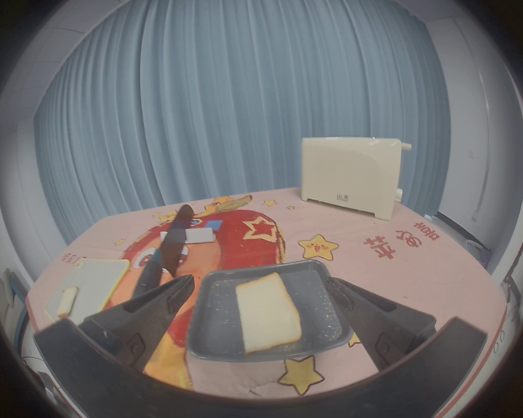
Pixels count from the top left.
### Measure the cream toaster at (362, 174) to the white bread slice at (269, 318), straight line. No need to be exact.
Approximately 0.28 meters.

